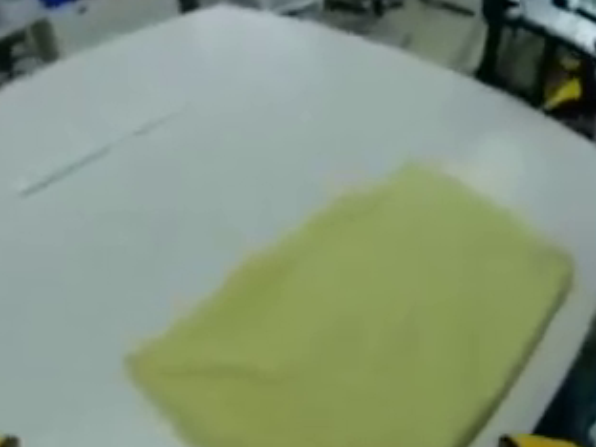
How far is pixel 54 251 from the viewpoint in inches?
14.73

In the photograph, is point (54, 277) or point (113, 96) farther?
point (113, 96)

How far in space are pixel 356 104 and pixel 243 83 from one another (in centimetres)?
19.7

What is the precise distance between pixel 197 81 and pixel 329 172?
0.354 meters

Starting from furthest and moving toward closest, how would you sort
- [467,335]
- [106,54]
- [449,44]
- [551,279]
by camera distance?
[449,44], [106,54], [551,279], [467,335]

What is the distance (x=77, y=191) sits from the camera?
447 millimetres

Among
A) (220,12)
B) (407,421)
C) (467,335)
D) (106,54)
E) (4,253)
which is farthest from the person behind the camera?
(220,12)

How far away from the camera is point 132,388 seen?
0.267 m

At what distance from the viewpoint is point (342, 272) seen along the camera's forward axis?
0.343 m

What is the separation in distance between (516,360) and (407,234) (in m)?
0.154

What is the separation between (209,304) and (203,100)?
0.396 m

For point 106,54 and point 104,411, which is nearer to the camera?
point 104,411

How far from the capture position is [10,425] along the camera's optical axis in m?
0.233

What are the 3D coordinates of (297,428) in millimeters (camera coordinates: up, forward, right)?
(-135, 244, 2)

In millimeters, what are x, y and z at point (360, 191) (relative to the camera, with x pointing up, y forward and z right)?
(34, 427, 66)

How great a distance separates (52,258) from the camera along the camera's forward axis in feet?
1.200

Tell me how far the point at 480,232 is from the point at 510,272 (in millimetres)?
53

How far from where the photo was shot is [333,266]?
0.347 meters

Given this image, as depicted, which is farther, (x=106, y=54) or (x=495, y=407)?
(x=106, y=54)

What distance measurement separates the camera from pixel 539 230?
0.392m

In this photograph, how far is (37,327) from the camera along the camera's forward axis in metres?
0.304

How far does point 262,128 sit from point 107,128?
243mm

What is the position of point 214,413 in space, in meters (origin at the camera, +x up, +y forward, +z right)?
(-0.129, 0.252, -0.055)
